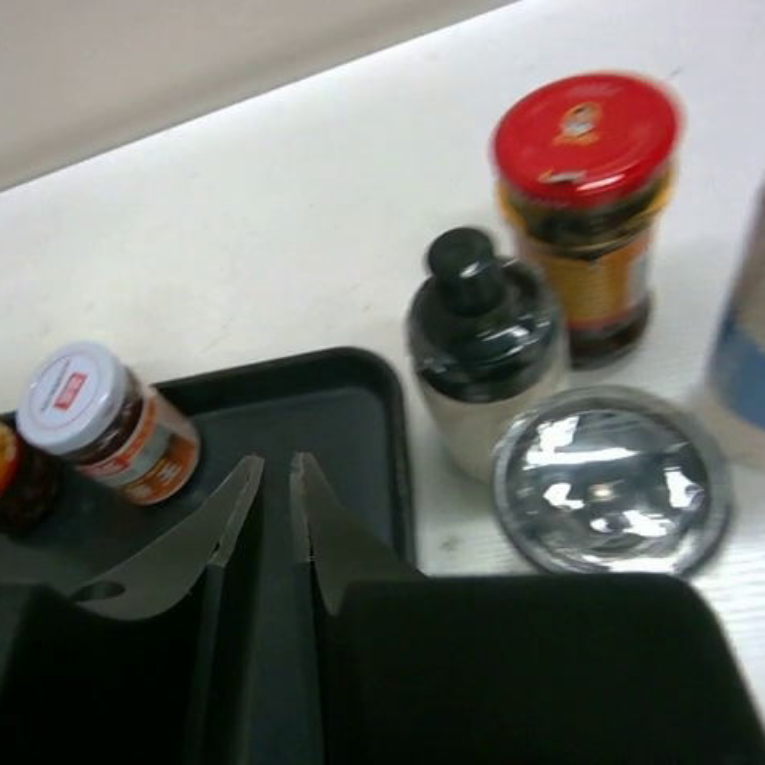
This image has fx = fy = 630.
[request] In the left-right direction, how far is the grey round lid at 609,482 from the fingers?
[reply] right 9.2 centimeters
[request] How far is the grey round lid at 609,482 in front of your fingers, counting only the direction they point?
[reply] 1.0 centimeters
